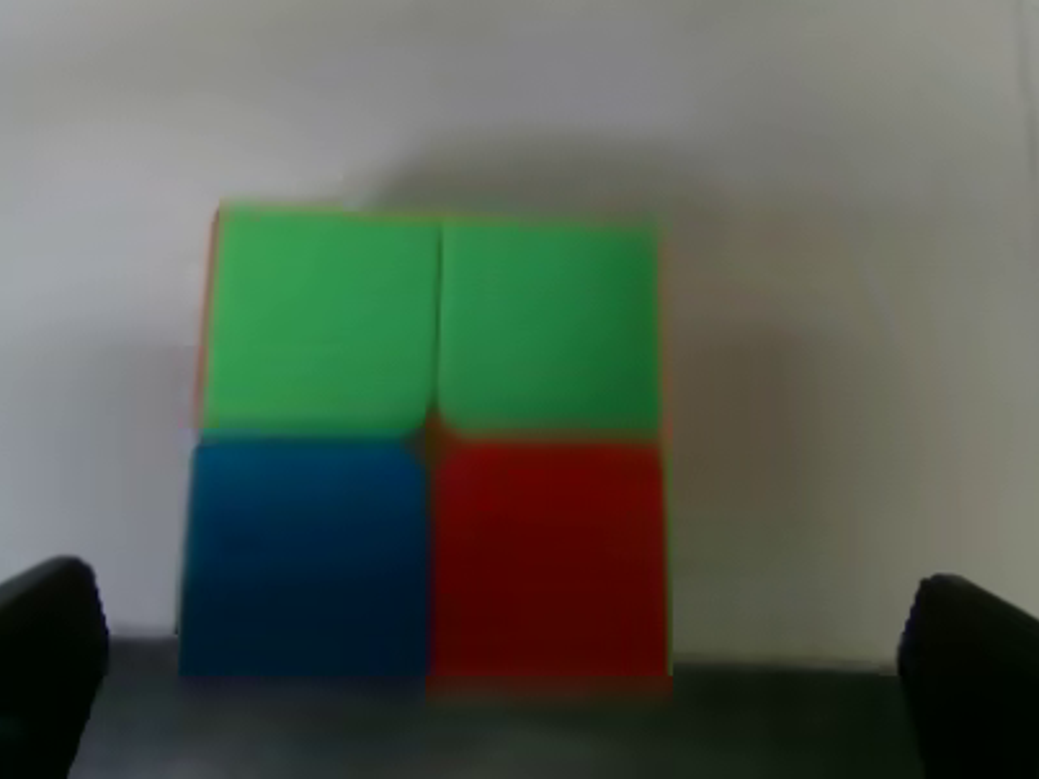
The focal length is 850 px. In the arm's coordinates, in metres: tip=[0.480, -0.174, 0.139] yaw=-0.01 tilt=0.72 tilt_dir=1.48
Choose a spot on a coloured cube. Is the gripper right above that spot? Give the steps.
Coloured cube: at (426, 450)
Where the gripper would land: (506, 582)
Error right in the image ~ -0.010 m
Error up in the image ~ 0.015 m
Image right, in the arm's axes = (cos(yaw), sin(yaw)) = (cos(-0.01), sin(-0.01)) = (1.000, -0.010)
Image up, in the arm's axes = (-sin(yaw), cos(yaw)) = (0.010, 1.000)
Move = error right * image right + error up * image up = -0.010 * (1.000, -0.010) + 0.015 * (0.010, 1.000) = (-0.010, 0.015) m
Goal = tip + move = (0.480, -0.174) + (-0.010, 0.015) = (0.470, -0.159) m
Length of the move = sqrt((-0.010)**2 + 0.015**2) = 0.018 m
Lined up (within 0.02 m)? 0.018 < 0.02, so yes
